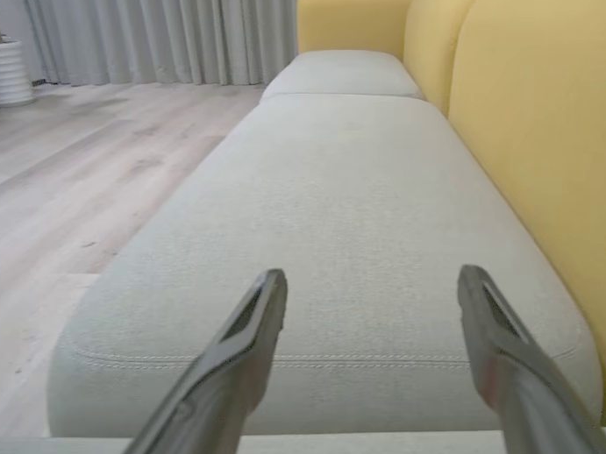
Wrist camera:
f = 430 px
1. Next: the surface at (42, 155) or the surface at (139, 279), which is closer to the camera?
Pretty sure it's the surface at (139, 279).
2. What's the distance from my viewpoint to the grey seat @ (331, 204)?
Roughly 23.2 in from the viewpoint.
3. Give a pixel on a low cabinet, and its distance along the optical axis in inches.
I can't tell, because I don't see any low cabinet.
